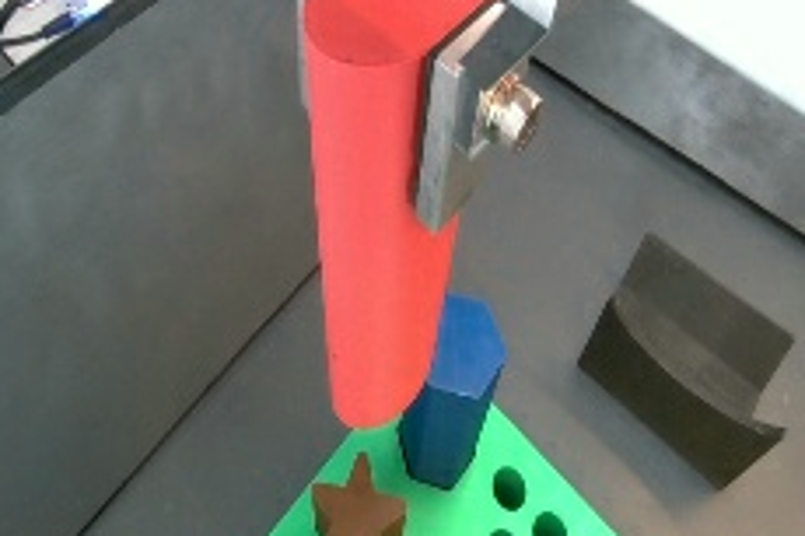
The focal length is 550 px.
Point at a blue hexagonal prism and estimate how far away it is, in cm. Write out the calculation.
Location: (439, 432)
Opposite edges: (422, 481), (484, 303)
Apparent size = √((484 - 422)² + (481 - 303)²) = 188 px
Physical size ≈ 10.6 cm
Depth = focal length · physical size / apparent size = 550 · 10.6 / 188 = 31.0 cm
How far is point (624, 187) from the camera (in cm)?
54.0
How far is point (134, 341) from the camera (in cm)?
40.9
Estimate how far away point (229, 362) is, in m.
0.45
